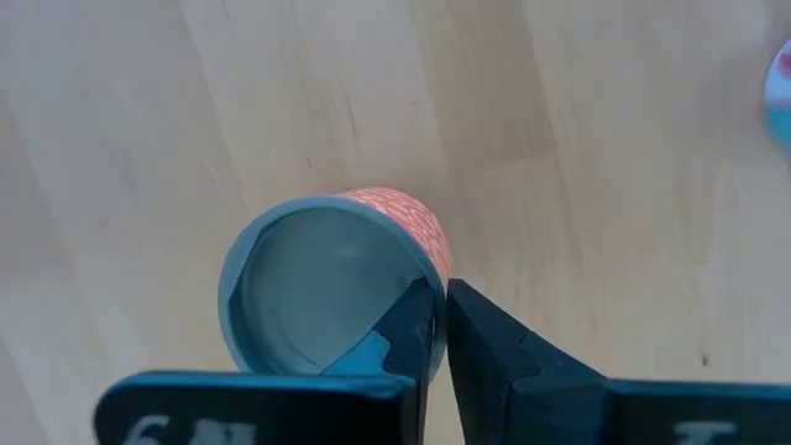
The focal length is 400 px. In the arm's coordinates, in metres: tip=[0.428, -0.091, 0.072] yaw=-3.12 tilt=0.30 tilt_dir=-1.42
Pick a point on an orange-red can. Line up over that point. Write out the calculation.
Orange-red can: pixel (329, 297)
Spot straight below the gripper: (428, 260)
Gap right in the picture ≈ -0.033 m
Gap up in the picture ≈ -0.003 m
Picture right, in the arm's axes = (cos(yaw), sin(yaw)) = (cos(-3.12), sin(-3.12)) = (-1.000, -0.022)
Picture up, in the arm's axes = (-sin(yaw), cos(yaw)) = (0.022, -1.000)
Move = gap right × picture right + gap up × picture up = -0.033 × (-1.000, -0.022) + (-0.003) × (0.022, -1.000) = (0.033, 0.004) m
Goal = tip + move = (0.428, -0.091) + (0.033, 0.004) = (0.461, -0.087) m
Distance to move = √(0.033² + 0.004²) = 0.033 m
Lined up already (within 0.02 m)? 0.033 ≥ 0.02, so no
